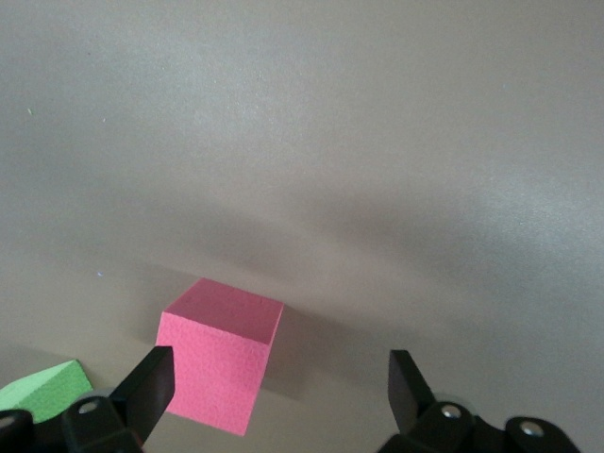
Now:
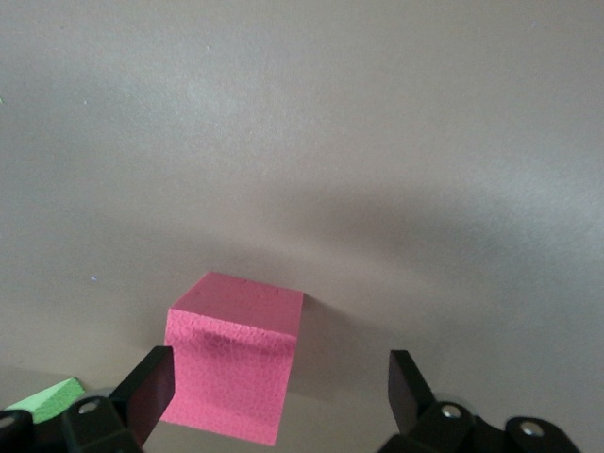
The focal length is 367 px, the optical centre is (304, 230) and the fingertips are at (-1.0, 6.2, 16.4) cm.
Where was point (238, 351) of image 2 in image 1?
[219, 353]
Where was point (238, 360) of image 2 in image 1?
[217, 361]
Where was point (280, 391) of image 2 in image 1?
[252, 390]
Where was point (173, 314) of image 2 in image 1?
[165, 317]
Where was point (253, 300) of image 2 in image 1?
[237, 308]
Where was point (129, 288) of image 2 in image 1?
[130, 285]
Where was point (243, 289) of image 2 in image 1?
[229, 297]
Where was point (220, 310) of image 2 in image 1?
[206, 315]
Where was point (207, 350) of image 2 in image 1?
[192, 350]
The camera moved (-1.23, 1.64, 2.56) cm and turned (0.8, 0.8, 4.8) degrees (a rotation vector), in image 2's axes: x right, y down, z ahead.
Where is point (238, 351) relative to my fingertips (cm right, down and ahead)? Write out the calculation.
In image 1: (219, 353)
Lens distortion: small
With the camera's turn undone = (219, 353) rotated by (-0.8, -0.8, -4.8) degrees = (224, 366)
Parallax in y = 366 - 351 = 15 px
Pixels from centre = 366 - 230 = 136 px
Depth = (focal length * move down - pixels from centre * move ahead) / parallax = (367 * 1.64 - 136 * 2.56) / 15 = (601.88 - 348.16) / 15 = 253.72 / 15 = 16.9 cm
Right of the camera = (x - centre x) * depth / focal length = (238 - 304) * 16.9 / 367 = -3.0 cm
Down from the camera = (y - centre y) * depth / focal length = (351 - 230) * 16.9 / 367 = 5.6 cm
Offset = (right, down, depth) - fingertips = (-3.0, 5.6, 16.9) - (-1.0, 6.2, 16.4) = (-2.0, -0.6, 0.5) cm
Would closing now pinch that exact spot? maybe
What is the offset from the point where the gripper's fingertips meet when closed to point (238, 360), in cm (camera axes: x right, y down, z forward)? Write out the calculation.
In image 1: (217, 361)
Lens distortion: small
With the camera's turn undone = (217, 361) rotated by (-0.8, -0.8, -4.8) degrees = (223, 374)
Parallax in x = 223 - 238 = -15 px
Pixels from centre = 223 - 304 = -81 px
Depth = (focal length * move right - pixels from centre * move ahead) / parallax = (367 * (-1.23) - (-81) * 2.56) / (-15) = (-451.41 - (-207.36)) / (-15) = -244.05 / (-15) = 16.3 cm
Right of the camera = (x - centre x) * depth / focal length = (238 - 304) * 16.3 / 367 = -2.9 cm
Down from the camera = (y - centre y) * depth / focal length = (360 - 230) * 16.3 / 367 = 5.8 cm
Offset = (right, down, depth) - fingertips = (-2.9, 5.8, 16.3) - (-1.0, 6.2, 16.4) = (-1.9, -0.4, -0.1) cm
Would closing now pinch that exact spot? yes
